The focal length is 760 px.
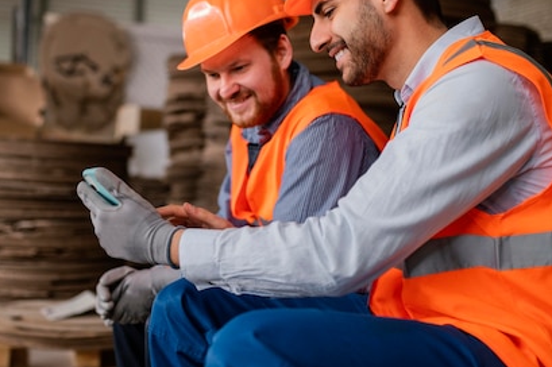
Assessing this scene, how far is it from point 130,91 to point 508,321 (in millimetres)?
8002

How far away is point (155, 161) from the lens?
780cm

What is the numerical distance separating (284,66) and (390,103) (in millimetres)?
1331

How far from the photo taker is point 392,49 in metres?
1.81

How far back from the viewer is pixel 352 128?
2.32 m

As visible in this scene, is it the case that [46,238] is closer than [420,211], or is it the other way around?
[420,211]

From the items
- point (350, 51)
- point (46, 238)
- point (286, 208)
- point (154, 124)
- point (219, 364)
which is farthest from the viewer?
point (154, 124)

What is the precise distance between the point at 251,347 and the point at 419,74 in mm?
749

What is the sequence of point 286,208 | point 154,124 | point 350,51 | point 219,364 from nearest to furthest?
point 219,364 → point 350,51 → point 286,208 → point 154,124

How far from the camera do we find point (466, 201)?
1.49m

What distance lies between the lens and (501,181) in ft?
4.94

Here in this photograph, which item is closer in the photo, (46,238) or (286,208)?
(286,208)

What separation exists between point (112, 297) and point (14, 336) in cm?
146

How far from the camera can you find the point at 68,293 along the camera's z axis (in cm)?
469

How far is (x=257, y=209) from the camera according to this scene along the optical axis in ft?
8.51

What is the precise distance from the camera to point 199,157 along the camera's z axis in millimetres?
5225

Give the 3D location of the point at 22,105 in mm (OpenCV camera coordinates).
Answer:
(-2194, -670, 6451)

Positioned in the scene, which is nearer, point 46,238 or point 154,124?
point 46,238

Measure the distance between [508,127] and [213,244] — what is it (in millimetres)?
637

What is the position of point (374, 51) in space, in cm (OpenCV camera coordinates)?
(23, -31, 181)

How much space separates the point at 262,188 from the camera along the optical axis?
2.57 meters

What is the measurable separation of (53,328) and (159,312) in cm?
191

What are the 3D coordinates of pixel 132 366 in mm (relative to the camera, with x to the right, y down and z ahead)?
(-456, 582, 2414)
